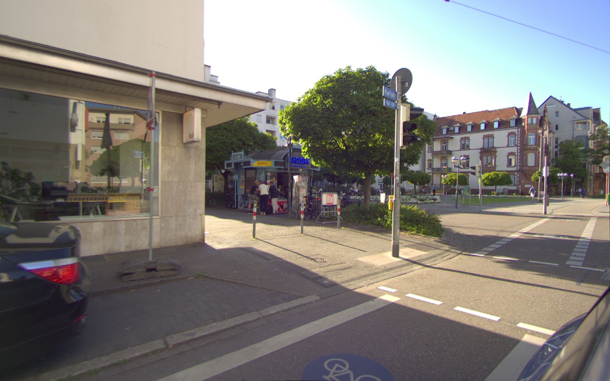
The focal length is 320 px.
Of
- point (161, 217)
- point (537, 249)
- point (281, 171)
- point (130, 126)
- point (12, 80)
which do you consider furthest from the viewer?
point (281, 171)

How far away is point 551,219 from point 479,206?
971cm

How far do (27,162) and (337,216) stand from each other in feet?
34.7

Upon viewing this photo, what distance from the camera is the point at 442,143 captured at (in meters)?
75.7

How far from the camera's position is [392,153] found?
468 inches

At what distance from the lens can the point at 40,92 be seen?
531 centimetres

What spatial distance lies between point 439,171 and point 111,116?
243 ft

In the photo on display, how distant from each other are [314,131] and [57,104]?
849 cm

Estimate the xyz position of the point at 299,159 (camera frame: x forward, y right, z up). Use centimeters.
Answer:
(1715, -11, 145)

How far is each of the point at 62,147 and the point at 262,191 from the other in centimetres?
796

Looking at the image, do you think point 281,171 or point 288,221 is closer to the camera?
point 288,221

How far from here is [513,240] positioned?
934 centimetres

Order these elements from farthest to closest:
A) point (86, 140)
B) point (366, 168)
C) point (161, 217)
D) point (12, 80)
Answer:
point (366, 168)
point (86, 140)
point (161, 217)
point (12, 80)

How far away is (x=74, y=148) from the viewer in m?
10.7

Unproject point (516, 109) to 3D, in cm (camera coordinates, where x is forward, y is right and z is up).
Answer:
(6696, 4575, 1585)

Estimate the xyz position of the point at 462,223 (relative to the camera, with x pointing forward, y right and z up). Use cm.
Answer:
(1363, 699, -154)

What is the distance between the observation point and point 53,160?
10.3 m

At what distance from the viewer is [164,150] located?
6656mm

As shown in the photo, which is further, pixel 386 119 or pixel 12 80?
pixel 386 119

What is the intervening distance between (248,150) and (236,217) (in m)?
8.19

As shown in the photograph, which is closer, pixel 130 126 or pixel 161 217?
pixel 161 217

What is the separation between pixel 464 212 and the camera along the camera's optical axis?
19.5 metres

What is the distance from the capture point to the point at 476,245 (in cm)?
866
